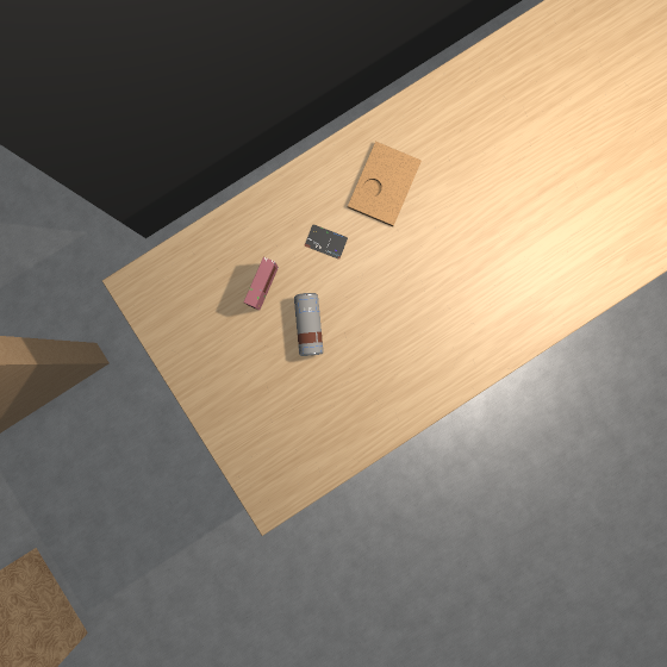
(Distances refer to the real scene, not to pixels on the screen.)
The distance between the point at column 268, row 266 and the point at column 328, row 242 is 159 mm.
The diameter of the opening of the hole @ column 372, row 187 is 42 mm.
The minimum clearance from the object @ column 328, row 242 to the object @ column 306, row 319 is 95 mm.
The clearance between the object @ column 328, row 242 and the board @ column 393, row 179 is 62 mm.
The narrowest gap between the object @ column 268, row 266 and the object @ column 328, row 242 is 76 mm.
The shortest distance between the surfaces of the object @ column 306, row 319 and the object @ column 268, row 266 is 61 mm.
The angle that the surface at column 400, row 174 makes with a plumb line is 90 degrees.
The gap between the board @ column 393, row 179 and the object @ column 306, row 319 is 210 mm.
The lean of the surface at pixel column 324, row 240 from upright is 90 degrees.
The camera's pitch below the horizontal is 87 degrees.
